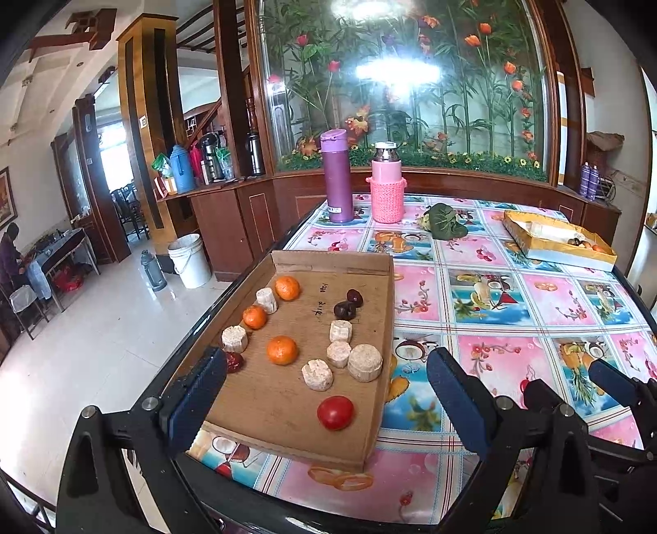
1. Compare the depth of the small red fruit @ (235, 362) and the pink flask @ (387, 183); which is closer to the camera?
That's the small red fruit.
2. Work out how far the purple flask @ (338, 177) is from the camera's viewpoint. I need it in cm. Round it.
55cm, roughly.
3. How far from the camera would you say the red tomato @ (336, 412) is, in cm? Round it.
I'd estimate 19cm.
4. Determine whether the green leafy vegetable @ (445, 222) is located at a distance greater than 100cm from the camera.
no
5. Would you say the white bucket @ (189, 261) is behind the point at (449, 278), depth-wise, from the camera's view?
yes
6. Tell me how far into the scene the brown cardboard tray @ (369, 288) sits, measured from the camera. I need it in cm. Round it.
About 37cm.
